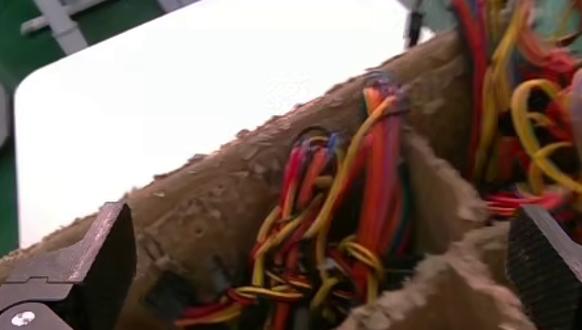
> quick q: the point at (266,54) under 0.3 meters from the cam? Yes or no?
no
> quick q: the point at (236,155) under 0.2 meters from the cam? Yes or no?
no
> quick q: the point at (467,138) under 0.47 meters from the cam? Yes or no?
yes
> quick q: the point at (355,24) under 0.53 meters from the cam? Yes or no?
no
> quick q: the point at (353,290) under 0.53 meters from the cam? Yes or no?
yes
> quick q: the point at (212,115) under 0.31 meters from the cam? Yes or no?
no
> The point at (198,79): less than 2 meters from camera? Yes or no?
yes
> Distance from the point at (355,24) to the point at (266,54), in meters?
0.131 meters
